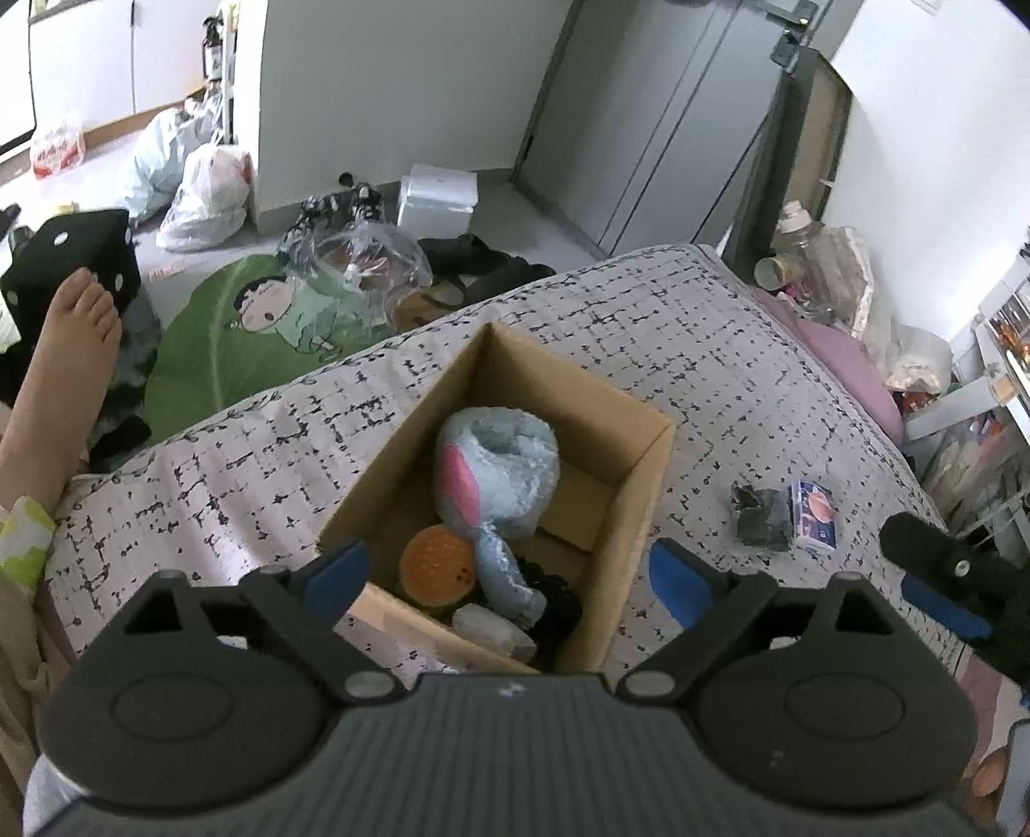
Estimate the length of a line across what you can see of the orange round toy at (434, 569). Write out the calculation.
True size ≈ 4.9 cm
Endpoints: (403, 549), (472, 594)
Size in the image = sqrt((472 - 403)^2 + (594 - 549)^2) = 82 px
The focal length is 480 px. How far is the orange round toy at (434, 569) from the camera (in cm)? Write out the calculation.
Distance from the camera = focal length * true size / size in the image = 480 * 4.9 / 82 = 28.7 cm
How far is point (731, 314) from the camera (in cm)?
56.2
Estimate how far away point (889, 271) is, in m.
0.764
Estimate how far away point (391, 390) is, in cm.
36.8
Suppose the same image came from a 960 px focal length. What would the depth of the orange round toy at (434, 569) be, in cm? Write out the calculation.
Distance from the camera = focal length * true size / size in the image = 960 * 4.9 / 82 = 57.4 cm
